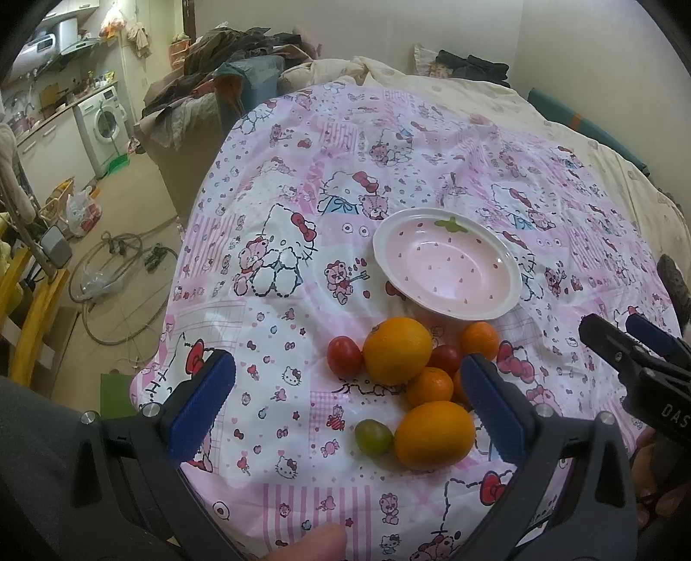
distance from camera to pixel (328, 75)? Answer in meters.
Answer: Approx. 0.744 meters.
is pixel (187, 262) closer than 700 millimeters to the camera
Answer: Yep.
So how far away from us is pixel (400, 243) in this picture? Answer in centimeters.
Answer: Approx. 34.7 centimeters.
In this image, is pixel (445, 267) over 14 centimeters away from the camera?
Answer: Yep.
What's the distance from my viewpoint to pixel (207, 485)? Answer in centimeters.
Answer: Approx. 13.9 centimeters.
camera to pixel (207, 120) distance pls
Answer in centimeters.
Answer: Approx. 56.8 centimeters.
